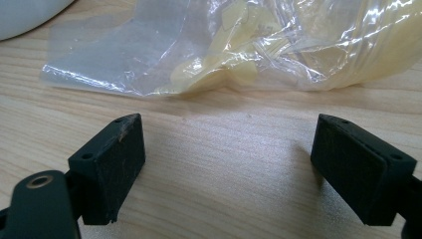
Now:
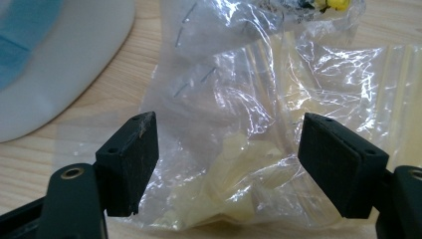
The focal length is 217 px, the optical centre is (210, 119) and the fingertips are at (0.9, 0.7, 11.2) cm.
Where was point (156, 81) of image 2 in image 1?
out of view
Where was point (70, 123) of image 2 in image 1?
[63, 27]
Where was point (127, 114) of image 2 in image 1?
[123, 16]
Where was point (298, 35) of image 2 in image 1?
out of view
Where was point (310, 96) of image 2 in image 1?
out of view
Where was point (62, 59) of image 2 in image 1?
out of view
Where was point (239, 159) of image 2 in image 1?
[240, 26]
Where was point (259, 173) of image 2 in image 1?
[260, 43]
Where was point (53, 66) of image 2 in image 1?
out of view
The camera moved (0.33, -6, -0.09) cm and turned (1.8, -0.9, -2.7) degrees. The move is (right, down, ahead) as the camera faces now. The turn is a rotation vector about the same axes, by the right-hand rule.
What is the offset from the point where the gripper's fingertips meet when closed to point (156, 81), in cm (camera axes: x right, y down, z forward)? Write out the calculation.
In image 1: out of view, so can't triangulate
Depth by eye ≈ 16.6 cm
Right of the camera = (x − centre x) × depth / focal length = (156 − 210) × 16.6 / 217 = -4.1 cm
Down from the camera = (y − centre y) × depth / focal length = (81 − 119) × 16.6 / 217 = -2.9 cm
From the fingertips = (right, down, depth) − fingertips = (-4.1, -2.9, 16.6) − (0.9, 0.7, 11.2) = (-5.0, -3.6, 5.4) cm
Would closing now pinch that exact spot? no
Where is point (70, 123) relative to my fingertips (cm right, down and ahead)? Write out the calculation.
In image 1: (63, 27)
Lens distortion: small
Corrected for the turn = (63, 27) rotated by (-1.8, 0.9, 2.7) degrees = (74, 29)
Shift in y = 29 − 123 = -94 px
Pixels from centre = 29 − 119 = -90 px
Depth = (focal length × move down − pixels from centre × move ahead) / shift = (217 × (-6) − (-90) × (-0.09)) / (-94) = (-1302 − 8.1) / (-94) = -1310.1 / (-94) = 13.9 cm
Right of the camera = (x − centre x) × depth / focal length = (70 − 210) × 13.9 / 217 = -9.0 cm
Down from the camera = (y − centre y) × depth / focal length = (123 − 119) × 13.9 / 217 = 0.3 cm
From the fingertips = (right, down, depth) − fingertips = (-9.0, 0.3, 13.9) − (0.9, 0.7, 11.2) = (-9.9, -0.4, 2.7) cm
Would closing now pinch that exact spot? no
